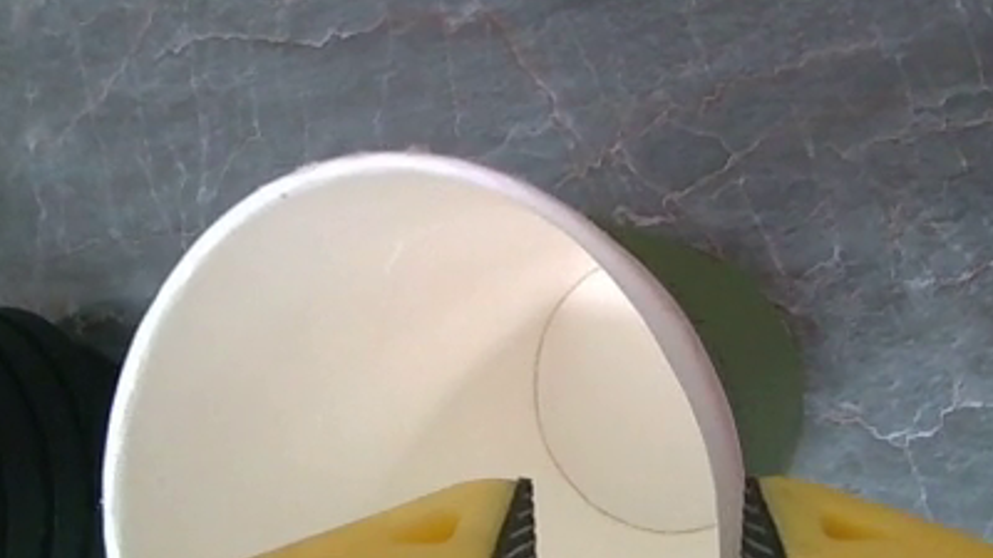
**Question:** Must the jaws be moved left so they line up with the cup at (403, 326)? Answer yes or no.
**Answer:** yes

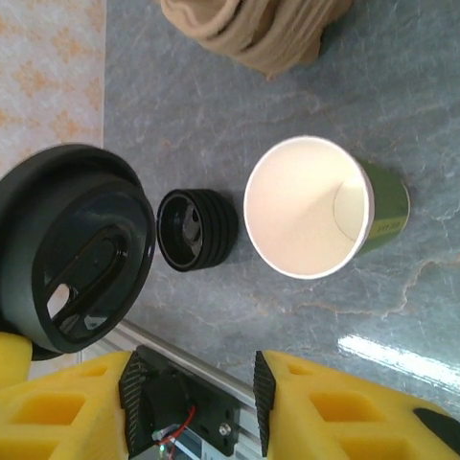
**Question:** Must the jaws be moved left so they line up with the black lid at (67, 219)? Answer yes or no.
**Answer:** yes

